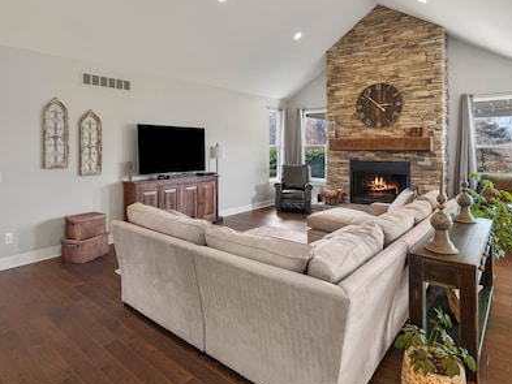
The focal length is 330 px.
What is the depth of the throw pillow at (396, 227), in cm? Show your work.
Opposite edges: (382, 230), (413, 215)
Actual span ≈ 24.5 cm
Span in pixels = √((413 − 382)² + (230 − 215)²) = 34 px
Distance from the camera = focal length × actual span / span in pixels = 330 × 24.5 / 34 = 237.8 cm
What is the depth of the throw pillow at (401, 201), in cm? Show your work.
Opposite edges: (386, 212), (414, 190)
Actual span ≈ 41.2 cm
Span in pixels = √((414 − 386)² + (212 − 190)²) = 36 px
Distance from the camera = focal length × actual span / span in pixels = 330 × 41.2 / 36 = 377.7 cm
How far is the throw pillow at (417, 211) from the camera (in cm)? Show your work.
Opposite edges: (399, 209), (433, 211)
Actual span ≈ 29.4 cm
Span in pixels = √((433 − 399)² + (211 − 209)²) = 34 px
Distance from the camera = focal length × actual span / span in pixels = 330 × 29.4 / 34 = 285.4 cm
